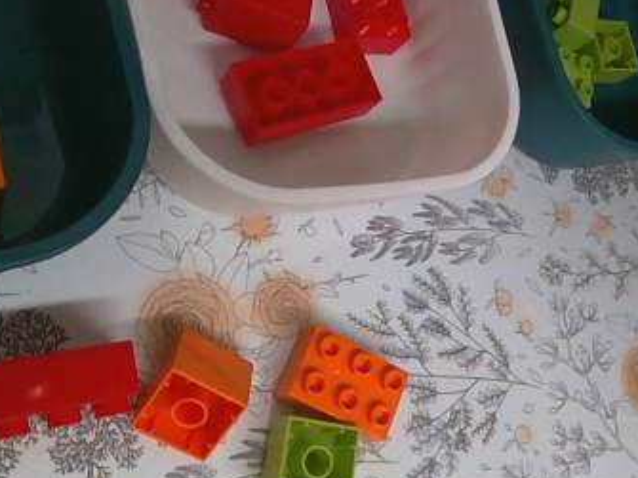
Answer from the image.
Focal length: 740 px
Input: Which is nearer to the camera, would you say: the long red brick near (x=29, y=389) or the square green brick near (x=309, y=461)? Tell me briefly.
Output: The long red brick is nearer.
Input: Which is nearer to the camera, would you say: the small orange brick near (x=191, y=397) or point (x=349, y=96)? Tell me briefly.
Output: The small orange brick near (x=191, y=397) is nearer.
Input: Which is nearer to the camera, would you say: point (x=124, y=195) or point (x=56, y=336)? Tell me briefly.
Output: Point (x=124, y=195) is nearer.
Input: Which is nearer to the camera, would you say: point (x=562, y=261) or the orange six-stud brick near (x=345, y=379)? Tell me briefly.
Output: The orange six-stud brick near (x=345, y=379) is nearer.
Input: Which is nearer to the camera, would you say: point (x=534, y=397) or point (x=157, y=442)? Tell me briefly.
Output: Point (x=157, y=442) is nearer.
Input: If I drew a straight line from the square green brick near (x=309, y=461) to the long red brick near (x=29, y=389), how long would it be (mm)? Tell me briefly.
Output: About 110mm.
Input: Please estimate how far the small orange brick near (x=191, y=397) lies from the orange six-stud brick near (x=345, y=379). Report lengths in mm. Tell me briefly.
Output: Close to 65mm.
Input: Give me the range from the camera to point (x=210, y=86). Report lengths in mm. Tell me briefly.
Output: Depth: 333mm.
